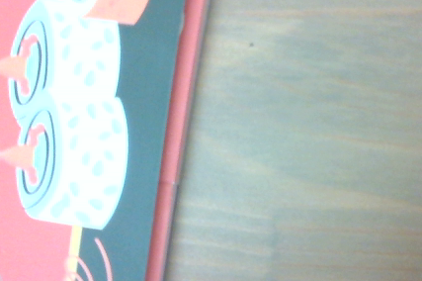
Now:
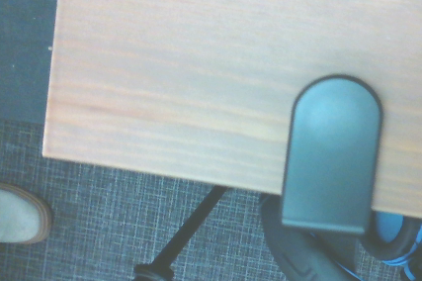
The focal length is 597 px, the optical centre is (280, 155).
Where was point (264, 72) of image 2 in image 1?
out of view
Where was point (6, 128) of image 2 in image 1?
out of view
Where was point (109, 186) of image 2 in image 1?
out of view
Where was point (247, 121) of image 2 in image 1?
out of view
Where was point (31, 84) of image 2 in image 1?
out of view
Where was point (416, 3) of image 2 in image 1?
out of view
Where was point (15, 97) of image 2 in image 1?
out of view
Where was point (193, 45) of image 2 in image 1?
out of view
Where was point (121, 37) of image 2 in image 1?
out of view
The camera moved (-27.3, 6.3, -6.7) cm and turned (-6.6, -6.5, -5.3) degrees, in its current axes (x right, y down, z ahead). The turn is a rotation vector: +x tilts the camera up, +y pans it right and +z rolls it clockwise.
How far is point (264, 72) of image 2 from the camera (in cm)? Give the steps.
In image 1: out of view, so can't triangulate
Depth by eye ≈ 25.6 cm
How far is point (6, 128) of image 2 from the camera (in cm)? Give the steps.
In image 1: out of view, so can't triangulate
Depth by eye ≈ 107.4 cm
